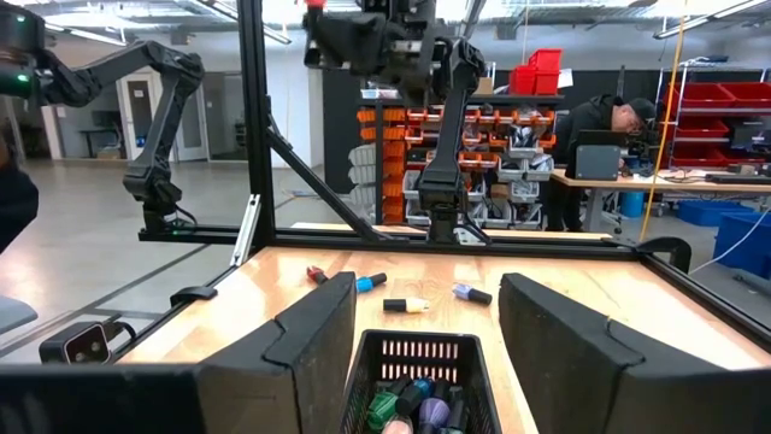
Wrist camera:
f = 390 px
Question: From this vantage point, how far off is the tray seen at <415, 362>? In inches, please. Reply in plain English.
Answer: From the viewpoint of this photo, the tray seen at <415, 362> is 15.1 in away.

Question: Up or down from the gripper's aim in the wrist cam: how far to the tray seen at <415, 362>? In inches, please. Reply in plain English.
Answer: The up/down offset of the tray seen at <415, 362> from the tool axis, in the gripper frame, is 8.3 in down.

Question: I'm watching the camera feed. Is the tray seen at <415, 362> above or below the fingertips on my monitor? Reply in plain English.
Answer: In the photo, the tray seen at <415, 362> is below the fingertips.

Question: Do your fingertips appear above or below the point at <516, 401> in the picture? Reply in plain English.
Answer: In the picture, the fingertips are above the point at <516, 401>.

